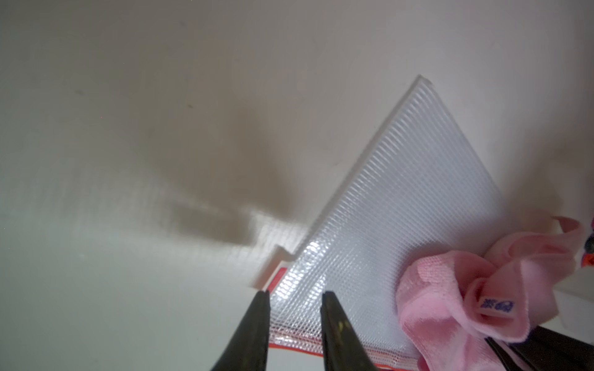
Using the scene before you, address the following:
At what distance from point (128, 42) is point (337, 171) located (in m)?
0.097

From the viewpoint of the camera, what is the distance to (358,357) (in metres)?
0.060

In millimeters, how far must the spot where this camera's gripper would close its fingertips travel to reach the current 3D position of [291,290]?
41

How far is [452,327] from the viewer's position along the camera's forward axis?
0.163 m

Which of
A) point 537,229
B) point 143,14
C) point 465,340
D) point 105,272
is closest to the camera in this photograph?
point 143,14

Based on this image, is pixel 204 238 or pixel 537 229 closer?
pixel 204 238

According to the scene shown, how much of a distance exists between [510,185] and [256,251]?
0.632 ft

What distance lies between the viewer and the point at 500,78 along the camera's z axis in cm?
11.9

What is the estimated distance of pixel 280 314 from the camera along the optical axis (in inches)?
5.42

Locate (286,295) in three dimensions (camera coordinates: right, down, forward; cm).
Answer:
(-0.6, 6.7, 13.3)

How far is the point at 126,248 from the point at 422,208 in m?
0.167

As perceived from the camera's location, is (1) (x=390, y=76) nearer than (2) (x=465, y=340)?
Yes

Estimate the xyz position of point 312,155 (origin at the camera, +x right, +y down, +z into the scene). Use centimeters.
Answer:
(0.8, -1.3, 10.4)

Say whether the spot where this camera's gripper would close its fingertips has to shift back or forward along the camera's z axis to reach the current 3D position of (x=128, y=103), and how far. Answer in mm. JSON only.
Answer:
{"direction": "back", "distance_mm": 20}

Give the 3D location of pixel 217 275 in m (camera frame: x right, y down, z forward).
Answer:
(-0.043, 0.047, 0.113)

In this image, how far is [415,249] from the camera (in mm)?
151

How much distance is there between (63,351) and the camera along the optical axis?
100mm

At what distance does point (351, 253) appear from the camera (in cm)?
13.5

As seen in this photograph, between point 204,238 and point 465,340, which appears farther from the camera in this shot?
point 465,340

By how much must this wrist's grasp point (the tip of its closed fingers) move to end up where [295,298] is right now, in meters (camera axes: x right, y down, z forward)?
(0.000, 0.020, 0.041)

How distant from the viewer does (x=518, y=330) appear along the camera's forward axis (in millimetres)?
124

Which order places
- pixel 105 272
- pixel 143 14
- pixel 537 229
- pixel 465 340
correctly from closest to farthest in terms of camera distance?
pixel 143 14, pixel 105 272, pixel 465 340, pixel 537 229

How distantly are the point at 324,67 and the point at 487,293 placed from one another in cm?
18.1

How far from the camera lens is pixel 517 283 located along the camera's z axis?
135mm

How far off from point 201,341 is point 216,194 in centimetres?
9.1

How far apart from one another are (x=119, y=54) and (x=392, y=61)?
4.32 inches

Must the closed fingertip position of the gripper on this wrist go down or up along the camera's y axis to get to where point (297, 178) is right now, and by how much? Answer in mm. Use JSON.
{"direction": "up", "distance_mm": 53}
